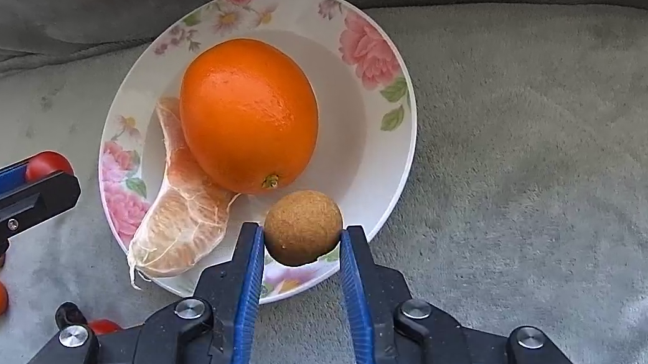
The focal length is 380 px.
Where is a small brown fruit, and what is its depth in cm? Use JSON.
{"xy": [303, 228], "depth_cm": 11.8}
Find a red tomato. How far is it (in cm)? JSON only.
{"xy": [44, 163], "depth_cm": 15.1}
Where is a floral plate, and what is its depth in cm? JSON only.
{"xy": [362, 160], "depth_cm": 17.9}
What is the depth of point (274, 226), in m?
0.120
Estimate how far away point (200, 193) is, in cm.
17.8
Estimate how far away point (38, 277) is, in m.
0.229
